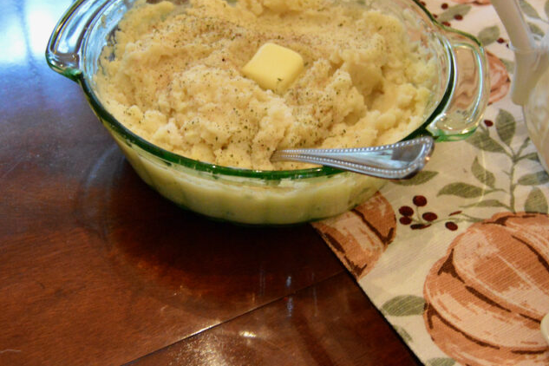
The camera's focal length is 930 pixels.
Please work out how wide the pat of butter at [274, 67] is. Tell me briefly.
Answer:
Around 33 mm across.
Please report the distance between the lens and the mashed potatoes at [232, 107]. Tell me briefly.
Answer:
Roughly 577 mm from the viewpoint.
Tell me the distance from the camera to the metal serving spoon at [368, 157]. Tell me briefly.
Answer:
It's 489 mm away.
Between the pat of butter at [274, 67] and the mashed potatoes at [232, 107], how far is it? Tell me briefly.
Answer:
Straight line: 45 mm.
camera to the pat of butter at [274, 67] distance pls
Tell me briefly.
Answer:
It's about 601 mm away.
